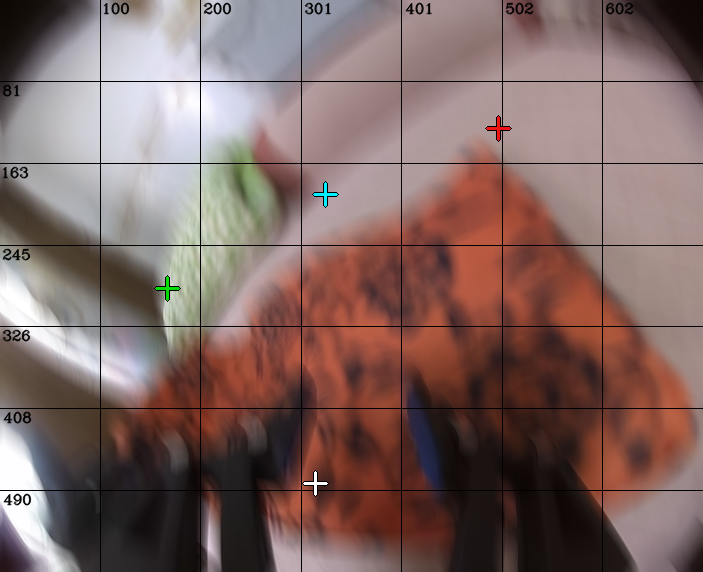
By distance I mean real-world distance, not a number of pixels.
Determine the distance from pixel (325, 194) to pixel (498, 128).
Close to 305 millimetres.
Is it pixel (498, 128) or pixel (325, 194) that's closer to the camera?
Pixel (498, 128), by the look of it.
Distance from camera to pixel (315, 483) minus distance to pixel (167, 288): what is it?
Roughly -436 millimetres.
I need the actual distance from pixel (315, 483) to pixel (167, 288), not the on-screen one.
They're about 648 millimetres apart.
